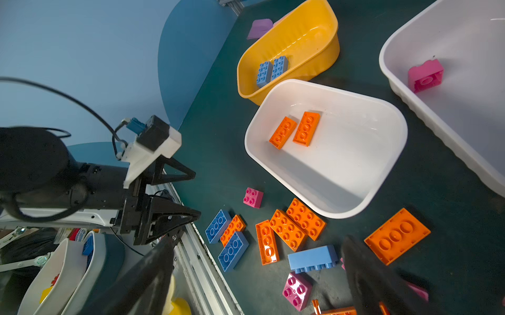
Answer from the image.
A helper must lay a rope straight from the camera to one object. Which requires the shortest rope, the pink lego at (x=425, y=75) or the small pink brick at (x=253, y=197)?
the pink lego

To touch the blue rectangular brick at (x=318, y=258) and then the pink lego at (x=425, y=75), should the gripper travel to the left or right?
right

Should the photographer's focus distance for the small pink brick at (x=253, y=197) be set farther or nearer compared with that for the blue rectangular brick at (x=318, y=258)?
farther

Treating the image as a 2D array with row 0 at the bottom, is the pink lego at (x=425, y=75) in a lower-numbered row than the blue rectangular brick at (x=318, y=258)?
no

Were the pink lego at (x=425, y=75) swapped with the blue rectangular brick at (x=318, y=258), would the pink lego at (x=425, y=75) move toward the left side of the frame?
yes

